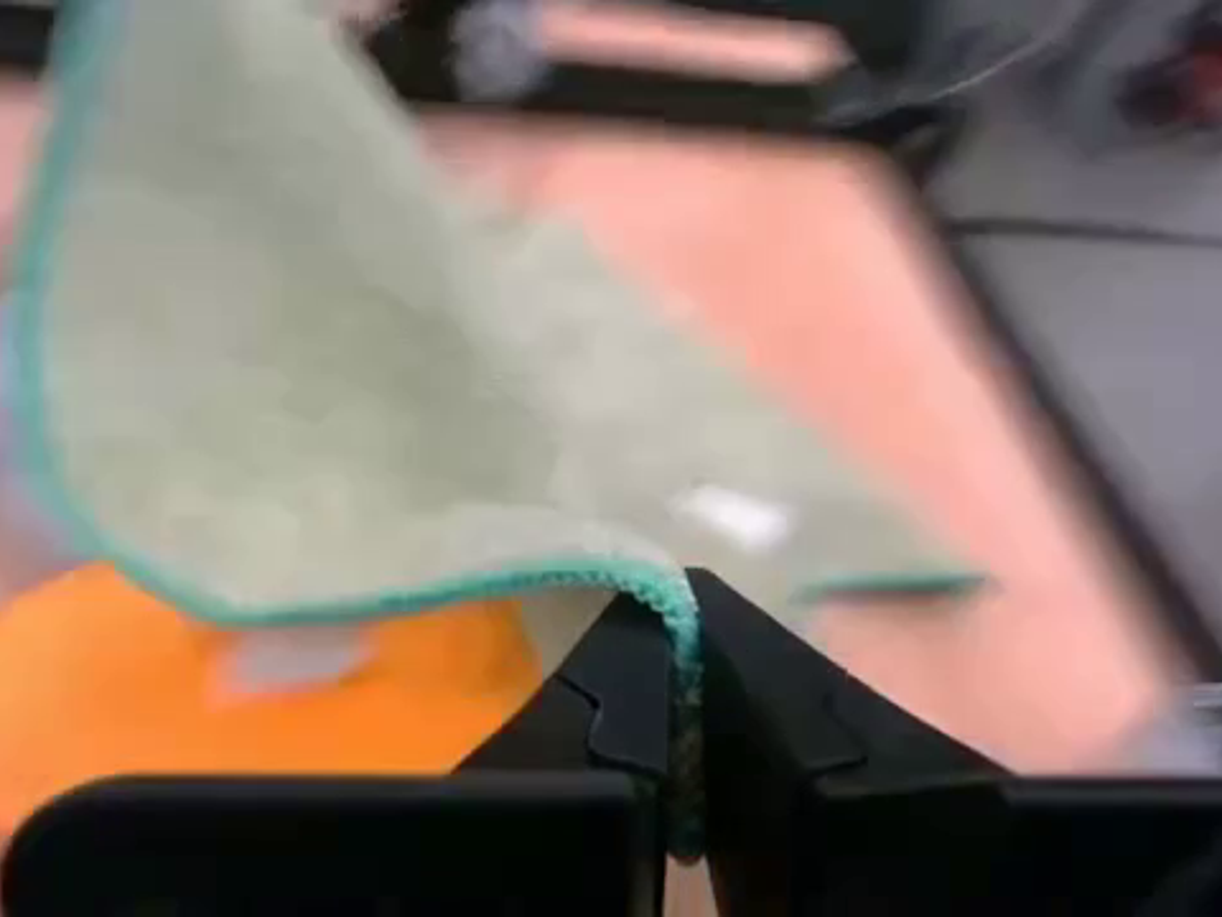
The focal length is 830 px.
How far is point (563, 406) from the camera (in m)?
0.445
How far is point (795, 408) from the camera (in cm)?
49.2
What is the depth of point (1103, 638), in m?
0.441
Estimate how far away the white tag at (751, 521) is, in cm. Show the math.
Actual size ≈ 5.5 cm
Endpoints: (690, 491), (786, 539)
Size in the image = √((786 − 690)² + (539 − 491)²) = 107 px
Depth = focal length × actual size / size in the image = 830 × 5.5 / 107 = 42.7 cm
